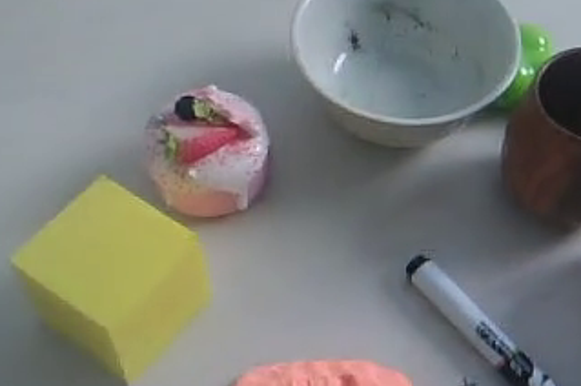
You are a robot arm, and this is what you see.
Prompt: After rotating this photo by 180 degrees, is the yellow cube seen at (115, 277) to the left or right of the marker seen at (487, 337)?
Response: right

Prompt: Copying the photo's arrangement of the marker seen at (487, 337) and the yellow cube seen at (115, 277) onto a shelf, which side would the yellow cube seen at (115, 277) occupy, right or left?
Response: left

